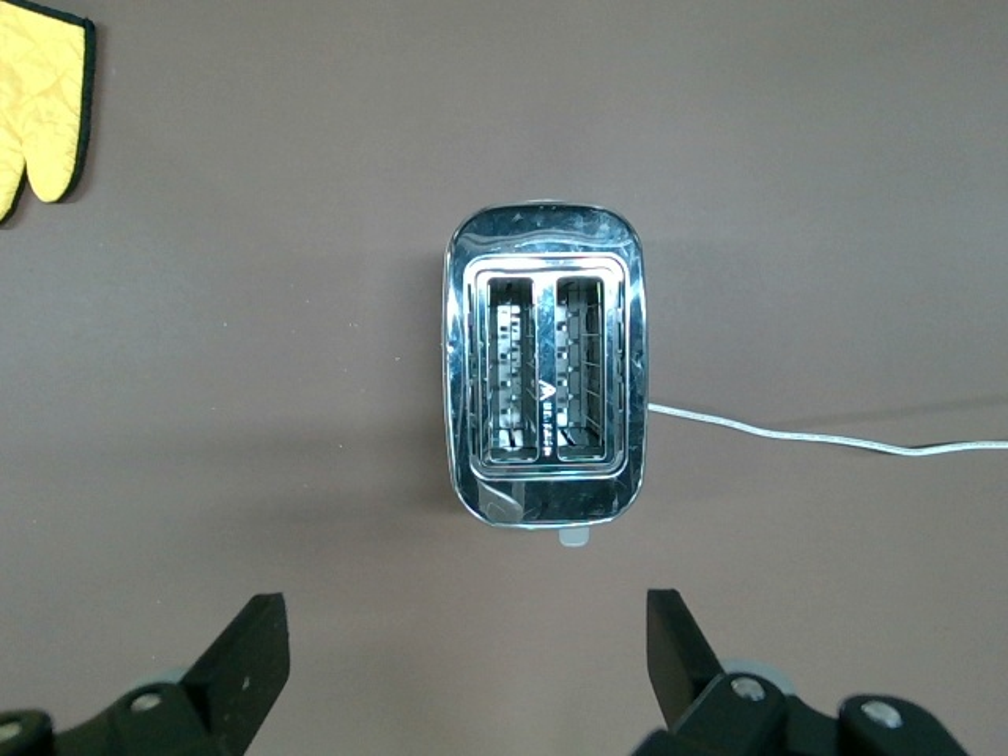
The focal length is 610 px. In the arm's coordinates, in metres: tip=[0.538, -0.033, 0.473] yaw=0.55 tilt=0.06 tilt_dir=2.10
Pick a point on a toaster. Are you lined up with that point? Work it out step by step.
Toaster: pixel (544, 388)
Where the gripper would land: (489, 436)
Offset right in the picture: about 0.042 m
Offset up in the picture: about 0.036 m
Picture right, in the arm's axes = (cos(yaw), sin(yaw)) = (cos(0.55), sin(0.55)) = (0.853, 0.523)
Picture up, in the arm's axes = (-sin(yaw), cos(yaw)) = (-0.523, 0.853)
Move = offset right * picture right + offset up * picture up = 0.042 * (0.853, 0.523) + 0.036 * (-0.523, 0.853) = (0.017, 0.053) m
New position = tip + move = (0.538, -0.033) + (0.017, 0.053) = (0.555, 0.020) m
Length of the move = sqrt(0.017^2 + 0.053^2) = 0.056 m
Lined up (within 0.02 m)? 0.056 >= 0.02, so no
